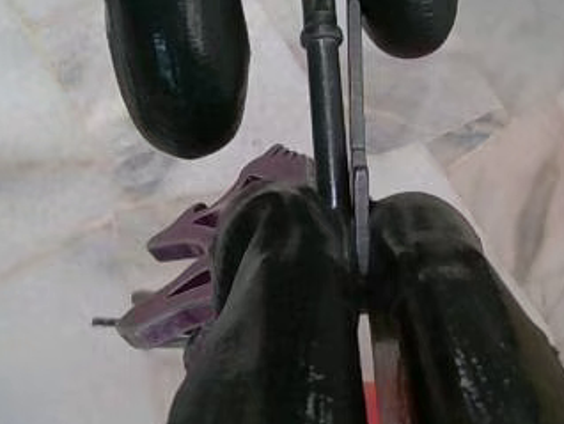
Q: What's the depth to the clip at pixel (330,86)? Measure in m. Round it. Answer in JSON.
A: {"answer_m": 0.10}
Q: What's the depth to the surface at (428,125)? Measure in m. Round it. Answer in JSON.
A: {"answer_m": 1.08}
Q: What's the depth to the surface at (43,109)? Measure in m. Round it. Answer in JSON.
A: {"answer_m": 0.85}
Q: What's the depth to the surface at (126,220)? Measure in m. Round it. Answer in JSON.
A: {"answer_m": 0.85}
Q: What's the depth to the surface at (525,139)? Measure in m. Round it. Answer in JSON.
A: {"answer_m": 1.16}
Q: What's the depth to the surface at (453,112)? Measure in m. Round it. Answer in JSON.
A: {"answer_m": 1.11}
